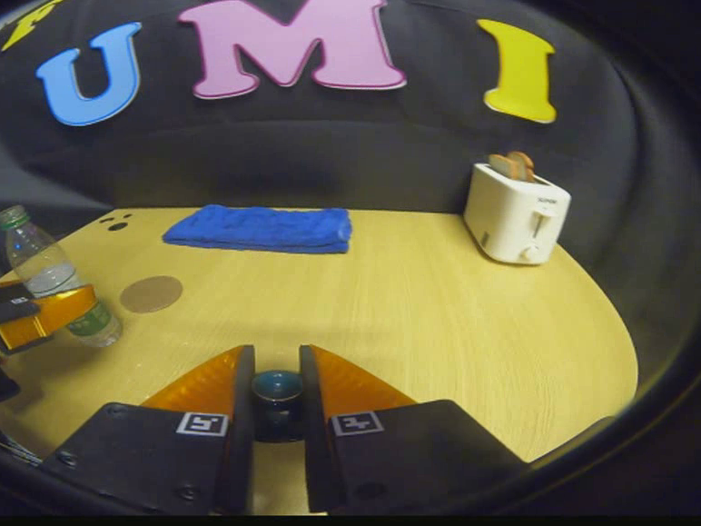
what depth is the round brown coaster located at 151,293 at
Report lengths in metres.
About 0.348 metres.
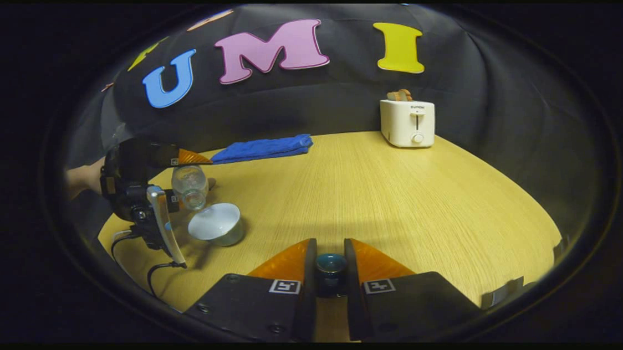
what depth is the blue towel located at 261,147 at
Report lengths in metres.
About 0.577 metres.
